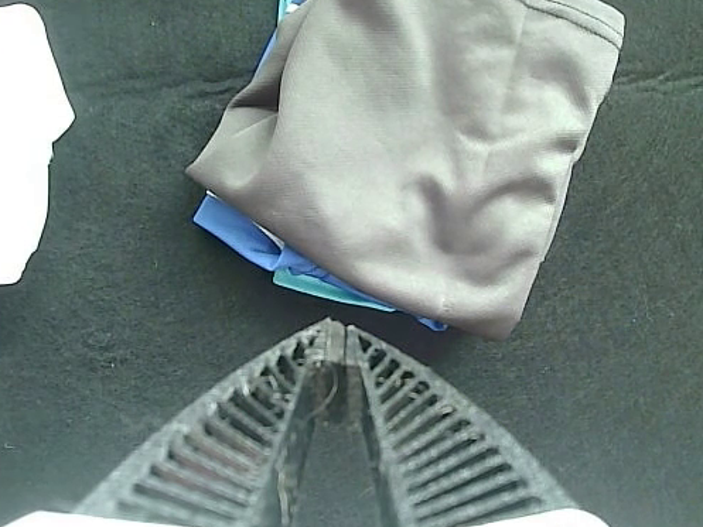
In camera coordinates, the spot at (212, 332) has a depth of 31 cm.
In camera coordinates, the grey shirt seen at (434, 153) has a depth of 30 cm.
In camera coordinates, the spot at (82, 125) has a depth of 30 cm.
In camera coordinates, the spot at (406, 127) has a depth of 29 cm.
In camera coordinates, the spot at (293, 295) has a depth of 32 cm.
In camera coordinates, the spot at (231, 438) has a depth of 10 cm.
